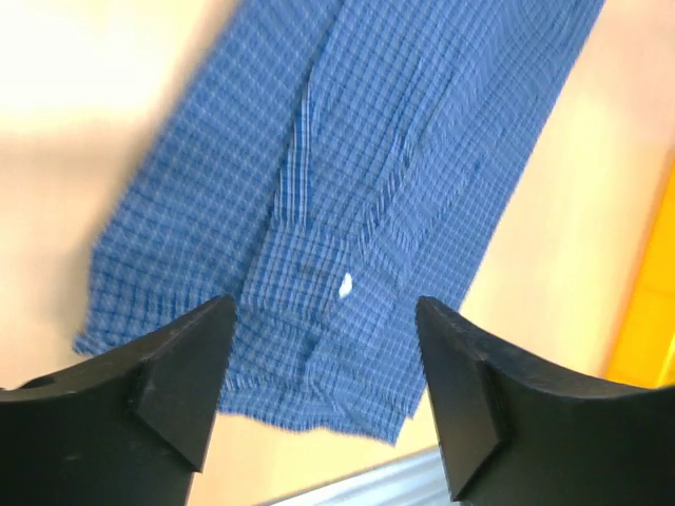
Lateral avoidance of the cloth at (348,139): which direction should the gripper move?
left
From the small white button, is the cloth at (348,139) down or up in the frame?
up
Suppose the gripper extends 20cm forward. Do the fingertips end up short of the point level with the cloth at (348,139)?
no
Would the gripper fingertips undershoot the small white button given a forward move of 3.7cm?
yes
